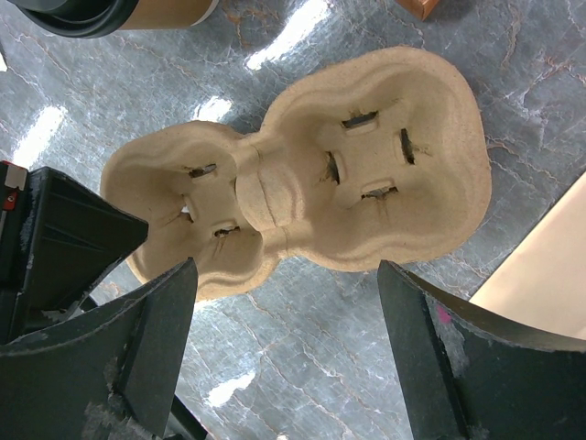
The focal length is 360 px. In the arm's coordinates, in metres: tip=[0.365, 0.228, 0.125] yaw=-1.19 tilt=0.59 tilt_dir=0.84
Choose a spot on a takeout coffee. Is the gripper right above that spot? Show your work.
Takeout coffee: pixel (87, 14)
Going straight down, the gripper lands at: (318, 220)
Gap right in the image ≈ -0.094 m
Gap up in the image ≈ 0.102 m
Image right, in the arm's axes = (cos(yaw), sin(yaw)) = (cos(-1.19), sin(-1.19)) = (0.372, -0.928)
Image up, in the arm's axes = (-sin(yaw), cos(yaw)) = (0.928, 0.372)
Move = gap right * image right + gap up * image up = -0.094 * (0.372, -0.928) + 0.102 * (0.928, 0.372) = (0.060, 0.125) m
Target = tip + move = (0.365, 0.228) + (0.060, 0.125) = (0.425, 0.353) m
Distance to move = sqrt(0.060^2 + 0.125^2) = 0.139 m
Lined up (within 0.02 m)? 0.139 >= 0.02, so no
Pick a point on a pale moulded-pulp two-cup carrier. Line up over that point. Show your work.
Pale moulded-pulp two-cup carrier: pixel (366, 196)
Going straight down, the gripper lands at: (318, 220)
Gap right in the image ≈ 0.023 m
Gap up in the image ≈ 0.007 m
Image right, in the arm's axes = (cos(yaw), sin(yaw)) = (cos(-1.19), sin(-1.19)) = (0.372, -0.928)
Image up, in the arm's axes = (-sin(yaw), cos(yaw)) = (0.928, 0.372)
Move = gap right * image right + gap up * image up = 0.023 * (0.372, -0.928) + 0.007 * (0.928, 0.372) = (0.015, -0.019) m
Target = tip + move = (0.365, 0.228) + (0.015, -0.019) = (0.380, 0.209) m
Distance to move = sqrt(0.015^2 + (-0.019)^2) = 0.024 m
Lined up already (within 0.02 m)? 0.024 >= 0.02, so no
